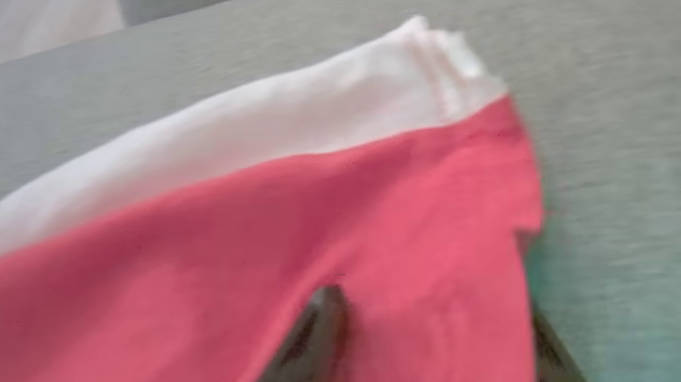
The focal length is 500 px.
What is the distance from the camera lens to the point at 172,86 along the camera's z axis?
0.606 feet

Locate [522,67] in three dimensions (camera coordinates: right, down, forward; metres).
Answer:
(0.045, -0.031, 0.123)

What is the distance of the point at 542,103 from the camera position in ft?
0.373

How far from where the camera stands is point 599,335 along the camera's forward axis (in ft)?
0.256

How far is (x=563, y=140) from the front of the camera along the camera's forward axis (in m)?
0.105

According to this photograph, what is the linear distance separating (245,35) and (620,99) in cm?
12.7

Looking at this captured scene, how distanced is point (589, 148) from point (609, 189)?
1.2cm

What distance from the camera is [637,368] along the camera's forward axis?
7.2 cm

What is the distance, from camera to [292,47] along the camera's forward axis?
0.554ft

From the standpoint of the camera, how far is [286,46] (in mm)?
171

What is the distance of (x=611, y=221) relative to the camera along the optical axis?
9.0 centimetres

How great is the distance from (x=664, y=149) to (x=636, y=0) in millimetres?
49

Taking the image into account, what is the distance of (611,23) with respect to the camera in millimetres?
121

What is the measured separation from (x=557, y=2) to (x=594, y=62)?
0.089ft

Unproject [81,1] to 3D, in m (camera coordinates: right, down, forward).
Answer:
(-0.580, -0.424, 1.275)

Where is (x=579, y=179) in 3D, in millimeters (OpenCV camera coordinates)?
(48, -3, 98)
